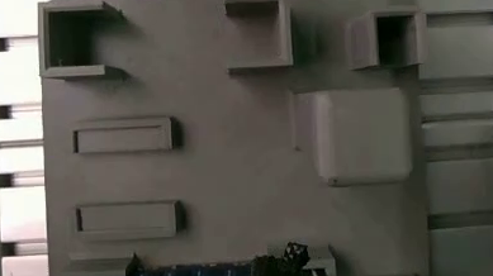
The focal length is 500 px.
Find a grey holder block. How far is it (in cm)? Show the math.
Pixel: (67, 23)
Opposite edges: (83, 0), (83, 77)
Span in the image = 77 - 0 = 77 px
Real span ≈ 3.8 cm
Depth = focal length · real span / span in the image = 500 · 3.8 / 77 = 24.7 cm
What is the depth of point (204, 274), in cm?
26.9
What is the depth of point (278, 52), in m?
0.26
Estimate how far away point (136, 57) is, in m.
0.29
